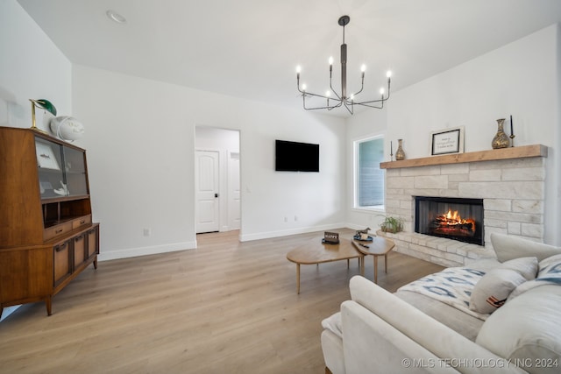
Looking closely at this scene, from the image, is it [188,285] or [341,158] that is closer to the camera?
[188,285]

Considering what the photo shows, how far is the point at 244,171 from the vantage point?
14.0 feet

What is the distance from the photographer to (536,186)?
2367 mm

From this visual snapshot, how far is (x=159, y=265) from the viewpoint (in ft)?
9.80

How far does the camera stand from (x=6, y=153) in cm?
175

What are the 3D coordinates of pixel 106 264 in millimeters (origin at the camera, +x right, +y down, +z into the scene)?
(-2538, 1138, 3008)

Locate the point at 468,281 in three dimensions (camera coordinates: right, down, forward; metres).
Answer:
(1.40, 0.71, 1.54)

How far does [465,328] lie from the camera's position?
108cm

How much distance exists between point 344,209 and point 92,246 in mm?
5044

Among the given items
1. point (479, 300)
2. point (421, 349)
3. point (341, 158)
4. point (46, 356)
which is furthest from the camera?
point (341, 158)

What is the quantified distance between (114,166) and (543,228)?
5.73m

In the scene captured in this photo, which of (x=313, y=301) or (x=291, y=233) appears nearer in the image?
(x=313, y=301)

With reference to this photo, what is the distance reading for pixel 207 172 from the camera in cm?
531

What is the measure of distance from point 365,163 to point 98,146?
17.5ft

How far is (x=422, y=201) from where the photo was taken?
3.55 m

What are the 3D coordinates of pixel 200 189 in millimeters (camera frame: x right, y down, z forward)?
(-2041, 67, 5246)

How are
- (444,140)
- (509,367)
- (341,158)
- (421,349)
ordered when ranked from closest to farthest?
(509,367) → (421,349) → (444,140) → (341,158)

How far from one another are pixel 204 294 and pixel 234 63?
3075mm

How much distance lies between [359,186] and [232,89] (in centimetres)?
374

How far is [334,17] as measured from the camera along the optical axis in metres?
2.16

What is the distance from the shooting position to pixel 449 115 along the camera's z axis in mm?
3201

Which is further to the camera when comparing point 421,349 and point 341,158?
point 341,158

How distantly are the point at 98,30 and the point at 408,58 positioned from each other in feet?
12.8
